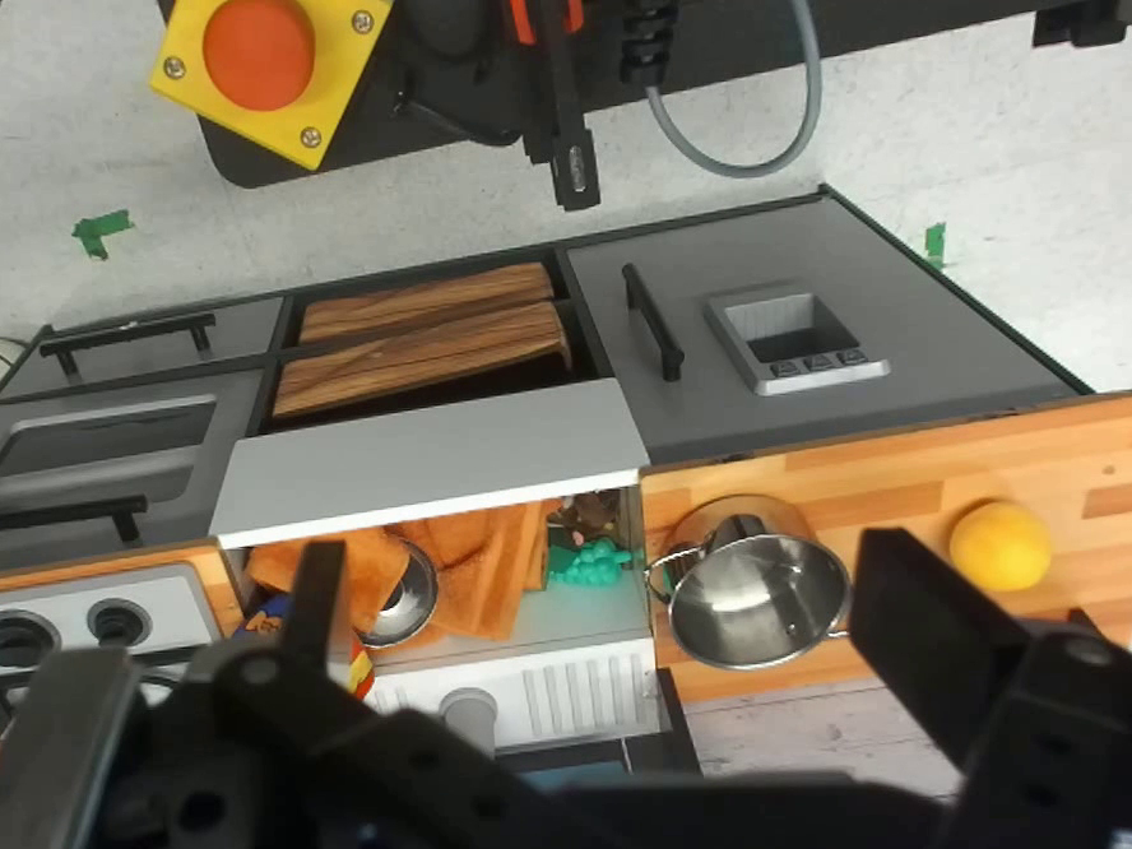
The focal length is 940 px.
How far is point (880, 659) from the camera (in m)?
0.153
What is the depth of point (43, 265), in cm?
121.7
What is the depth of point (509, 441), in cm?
79.9
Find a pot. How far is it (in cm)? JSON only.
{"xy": [759, 604], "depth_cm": 75.7}
